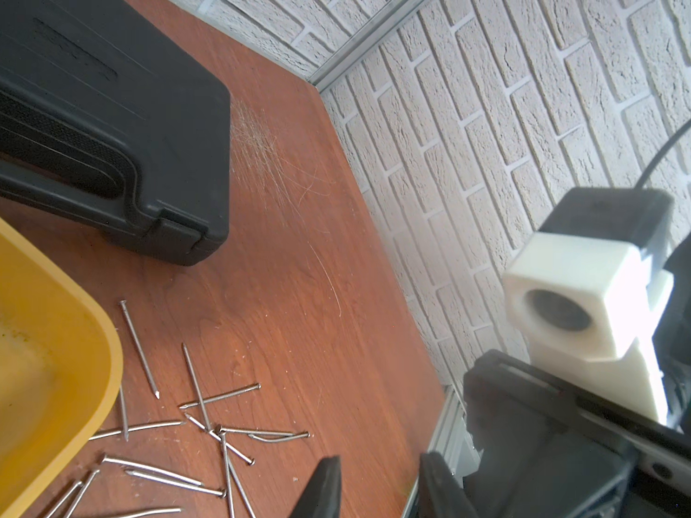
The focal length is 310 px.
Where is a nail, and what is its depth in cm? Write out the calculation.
Position in the image: (124, 306)
Endpoints: (121, 300), (158, 399)
Size in the image = sqrt((158 - 121)**2 + (399 - 300)**2) = 106 px
True size ~ 7.6 cm
Depth = focal length * true size / size in the image = 310 * 7.6 / 106 = 22.2 cm
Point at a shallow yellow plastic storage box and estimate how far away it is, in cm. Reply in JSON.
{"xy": [31, 341], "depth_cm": 18.6}
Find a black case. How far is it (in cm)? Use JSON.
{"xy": [87, 117], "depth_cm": 20.0}
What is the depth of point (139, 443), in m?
0.219
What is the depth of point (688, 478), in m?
0.103
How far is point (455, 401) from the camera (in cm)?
71.3
